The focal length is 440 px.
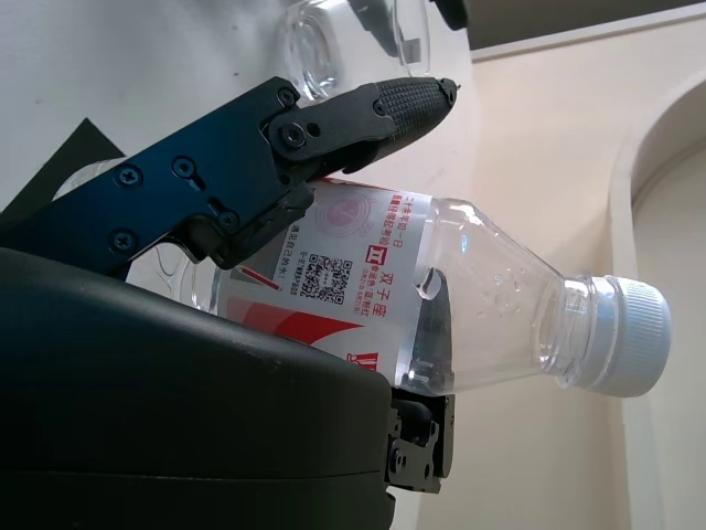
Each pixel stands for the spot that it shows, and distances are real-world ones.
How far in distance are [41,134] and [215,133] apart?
12.5 cm

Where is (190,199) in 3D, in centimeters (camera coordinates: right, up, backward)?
(-3.1, 1.2, -7.7)

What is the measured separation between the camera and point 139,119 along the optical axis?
0.651 ft

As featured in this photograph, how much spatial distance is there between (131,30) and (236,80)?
0.069 meters

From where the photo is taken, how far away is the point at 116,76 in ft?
0.616

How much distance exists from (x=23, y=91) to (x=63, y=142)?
0.81 inches

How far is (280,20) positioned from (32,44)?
16.6cm

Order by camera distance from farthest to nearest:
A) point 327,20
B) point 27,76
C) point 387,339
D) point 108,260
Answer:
point 327,20 > point 27,76 > point 387,339 > point 108,260

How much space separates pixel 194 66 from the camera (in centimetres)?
22.7

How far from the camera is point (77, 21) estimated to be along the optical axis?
0.565 ft

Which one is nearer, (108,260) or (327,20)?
(108,260)

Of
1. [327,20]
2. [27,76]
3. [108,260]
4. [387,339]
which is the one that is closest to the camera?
[108,260]

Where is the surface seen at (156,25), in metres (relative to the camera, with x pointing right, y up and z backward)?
(-0.098, 0.114, -0.205)

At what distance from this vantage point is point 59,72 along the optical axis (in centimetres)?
16.7

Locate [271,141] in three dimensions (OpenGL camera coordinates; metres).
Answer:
(-0.018, 0.024, -0.085)

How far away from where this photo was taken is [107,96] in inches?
7.25

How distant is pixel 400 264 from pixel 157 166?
0.177ft

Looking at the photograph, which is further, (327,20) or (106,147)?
(327,20)

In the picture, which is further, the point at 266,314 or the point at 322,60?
the point at 322,60

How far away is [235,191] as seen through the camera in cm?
8.1

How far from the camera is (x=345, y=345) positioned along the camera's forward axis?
9.9 centimetres

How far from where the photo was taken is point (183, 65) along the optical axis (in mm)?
221
